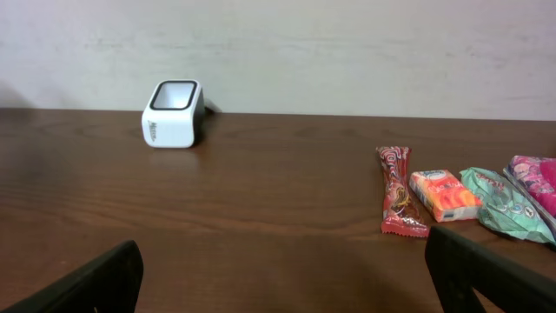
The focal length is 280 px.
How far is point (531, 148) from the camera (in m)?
0.497
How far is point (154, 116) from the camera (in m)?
0.463
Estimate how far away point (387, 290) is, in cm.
26.0
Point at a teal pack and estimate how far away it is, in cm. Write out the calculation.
Position in the image: (508, 216)
Edges: (487, 227), (520, 194)
Apparent size = √((520 - 487)² + (227 - 194)²) = 47 px
Physical size ≈ 4.9 cm
Distance = focal length × physical size / apparent size = 280 × 4.9 / 47 = 29.2 cm
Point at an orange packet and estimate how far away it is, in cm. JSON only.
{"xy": [453, 203], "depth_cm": 32.6}
